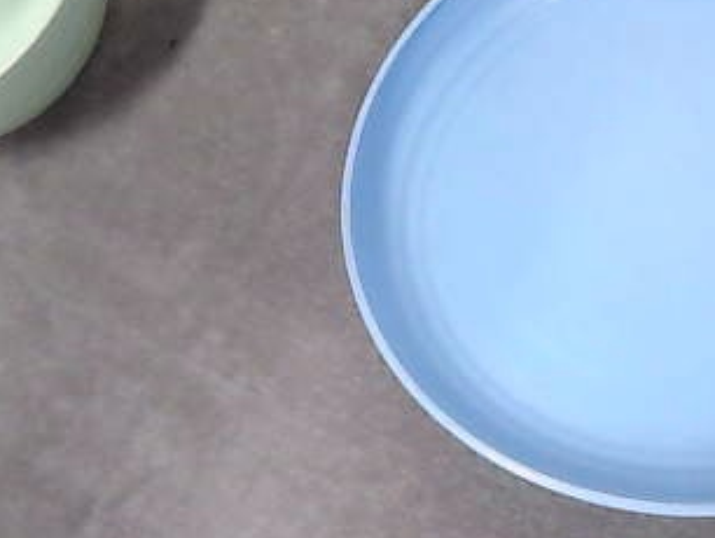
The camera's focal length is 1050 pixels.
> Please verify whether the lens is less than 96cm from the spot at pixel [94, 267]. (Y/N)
Y
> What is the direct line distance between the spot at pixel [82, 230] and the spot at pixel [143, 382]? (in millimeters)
68
